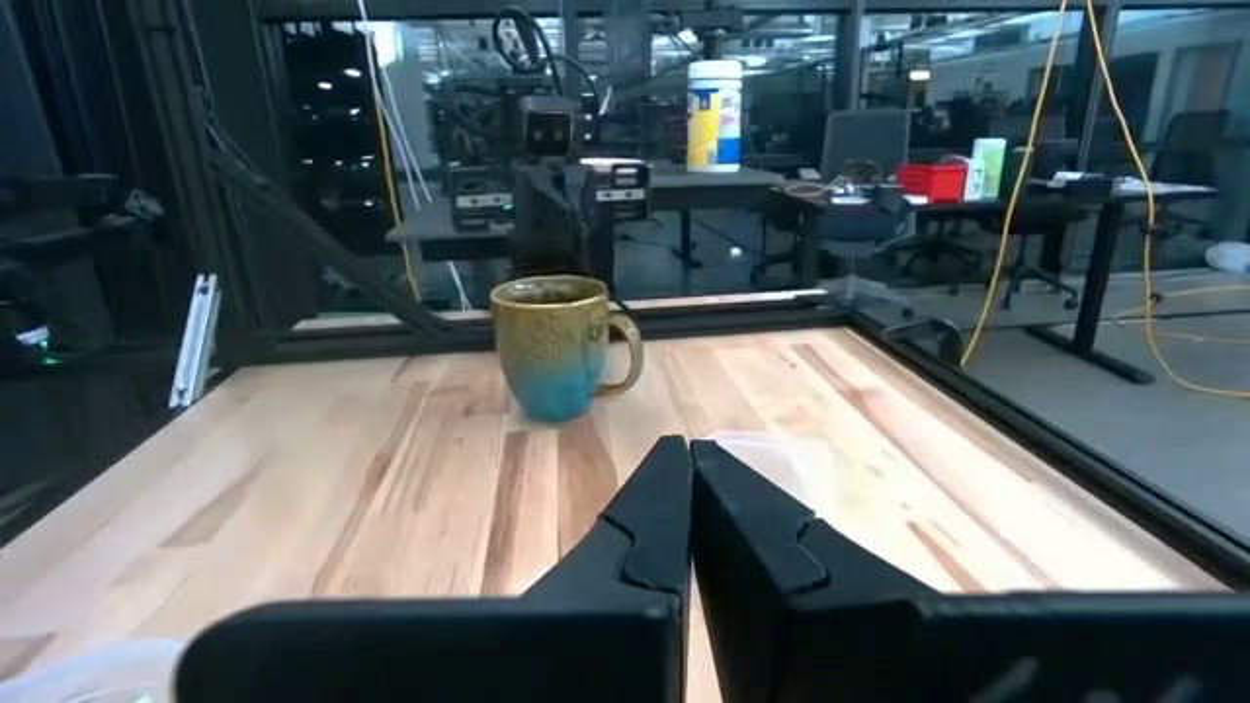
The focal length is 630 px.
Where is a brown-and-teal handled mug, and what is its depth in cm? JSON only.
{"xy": [549, 309], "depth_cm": 50.6}
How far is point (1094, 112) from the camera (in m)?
3.266
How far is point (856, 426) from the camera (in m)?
0.539
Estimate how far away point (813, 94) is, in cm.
345.9
